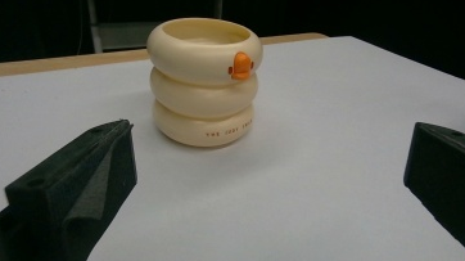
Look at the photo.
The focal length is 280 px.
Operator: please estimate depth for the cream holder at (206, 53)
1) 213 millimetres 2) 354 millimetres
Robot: 1) 213 millimetres
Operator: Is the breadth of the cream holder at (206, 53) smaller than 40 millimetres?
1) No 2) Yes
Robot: 1) No
